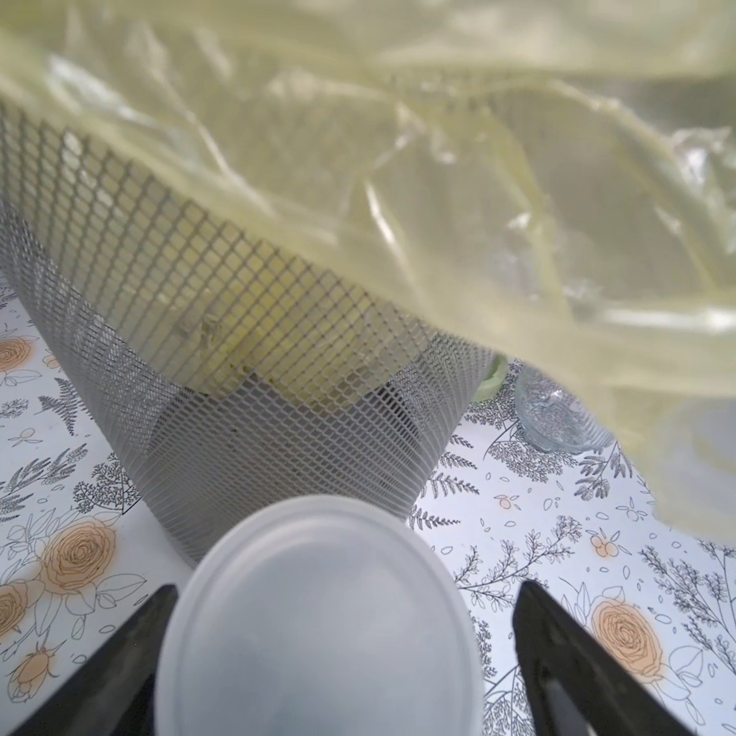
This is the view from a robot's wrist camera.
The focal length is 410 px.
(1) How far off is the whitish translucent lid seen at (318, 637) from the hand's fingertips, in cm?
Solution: 1.8
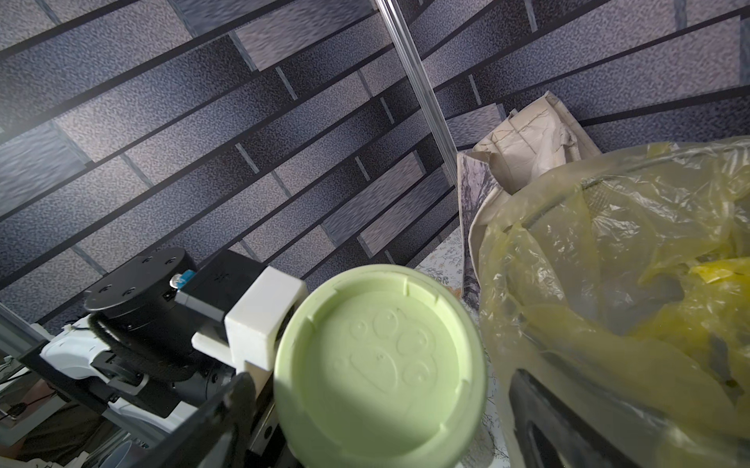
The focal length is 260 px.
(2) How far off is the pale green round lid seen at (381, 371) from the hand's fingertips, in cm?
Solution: 0.6
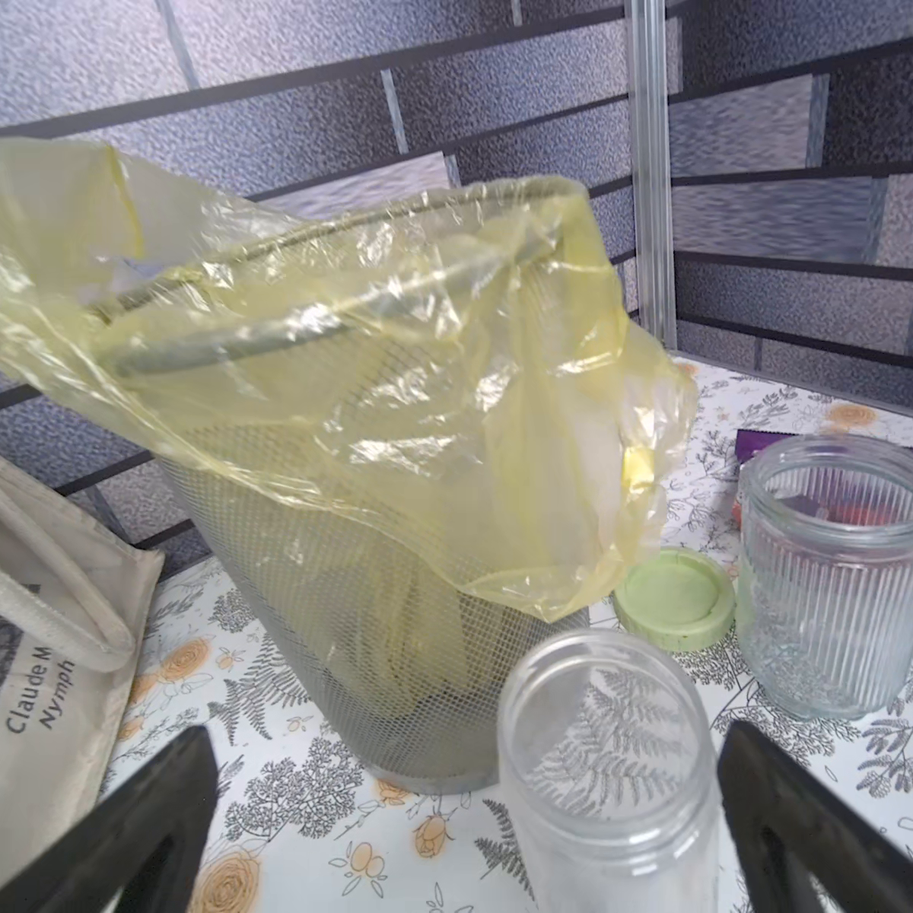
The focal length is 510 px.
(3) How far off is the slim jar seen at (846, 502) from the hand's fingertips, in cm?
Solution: 25.6
